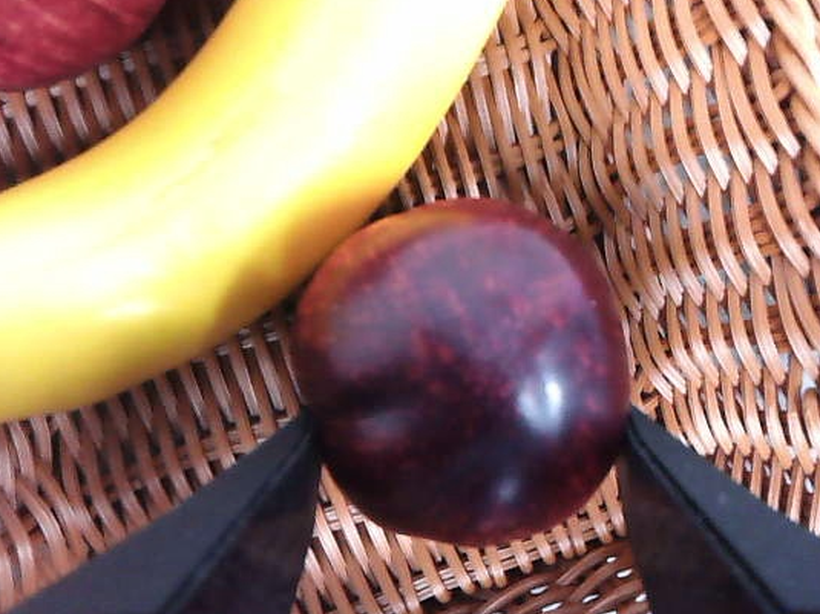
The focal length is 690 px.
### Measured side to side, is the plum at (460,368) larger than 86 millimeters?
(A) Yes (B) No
B

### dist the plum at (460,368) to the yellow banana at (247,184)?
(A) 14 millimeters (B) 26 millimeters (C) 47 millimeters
C

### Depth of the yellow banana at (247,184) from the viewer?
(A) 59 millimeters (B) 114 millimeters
B

